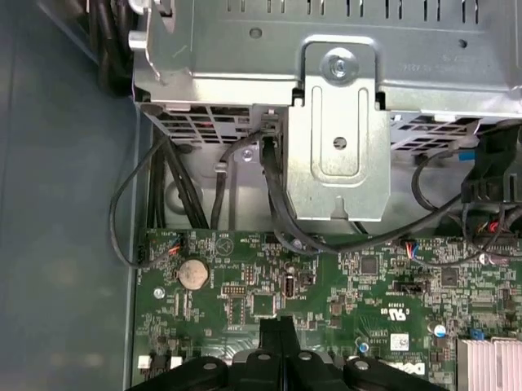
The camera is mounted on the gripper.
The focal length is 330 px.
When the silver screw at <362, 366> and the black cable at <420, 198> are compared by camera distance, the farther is the black cable.
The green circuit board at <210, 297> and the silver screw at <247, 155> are 106 millimetres apart.
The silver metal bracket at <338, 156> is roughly 47 millimetres across.
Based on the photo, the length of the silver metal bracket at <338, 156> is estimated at 86 millimetres.
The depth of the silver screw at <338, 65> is 152 millimetres.
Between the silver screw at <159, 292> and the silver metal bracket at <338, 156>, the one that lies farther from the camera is the silver screw.
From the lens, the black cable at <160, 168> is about 241 millimetres away.
